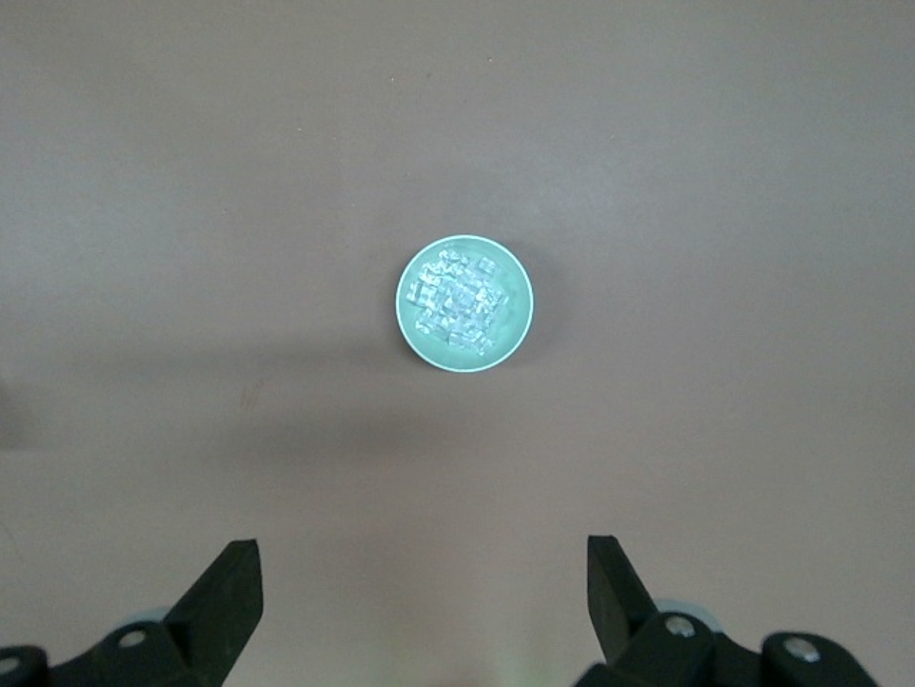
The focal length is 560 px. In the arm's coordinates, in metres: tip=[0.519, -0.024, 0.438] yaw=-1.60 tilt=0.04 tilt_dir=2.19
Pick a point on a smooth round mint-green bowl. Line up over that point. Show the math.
Smooth round mint-green bowl: pixel (516, 315)
Going straight down, the gripper lands at: (459, 347)
Error right in the picture ≈ 0.058 m
Error up in the picture ≈ 0.033 m
Picture right, in the arm's axes = (cos(yaw), sin(yaw)) = (cos(-1.60), sin(-1.60)) = (-0.029, -1.000)
Picture up, in the arm's axes = (-sin(yaw), cos(yaw)) = (1.000, -0.029)
Move = error right × picture right + error up × picture up = 0.058 × (-0.029, -1.000) + 0.033 × (1.000, -0.029) = (0.031, -0.059) m
Goal = tip + move = (0.519, -0.024) + (0.031, -0.059) = (0.550, -0.083) m
Distance to move = √(0.031² + (-0.059)²) = 0.067 m
Lined up before the move (within 0.02 m)? 0.067 ≥ 0.02, so no
